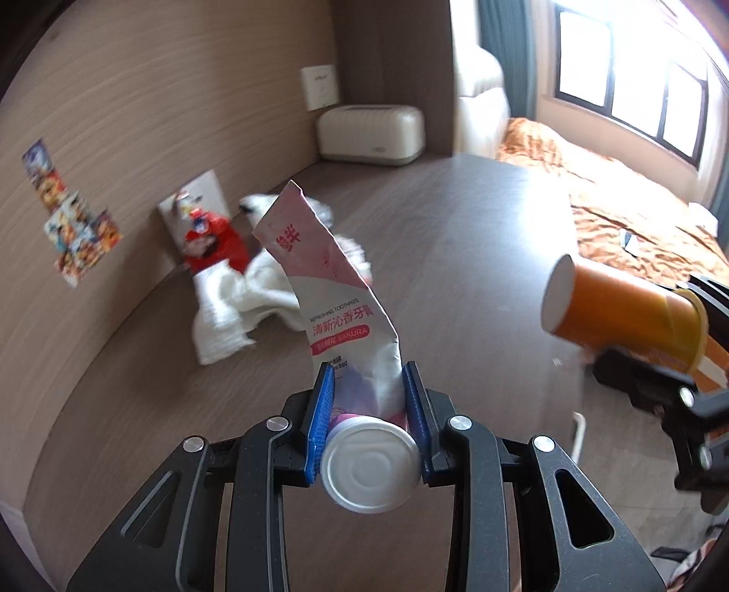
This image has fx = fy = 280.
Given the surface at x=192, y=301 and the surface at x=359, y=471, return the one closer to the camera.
the surface at x=359, y=471

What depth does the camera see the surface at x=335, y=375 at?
approx. 119 mm

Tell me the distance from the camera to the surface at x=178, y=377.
approx. 192 mm

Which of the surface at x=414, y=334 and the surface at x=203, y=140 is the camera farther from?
the surface at x=203, y=140

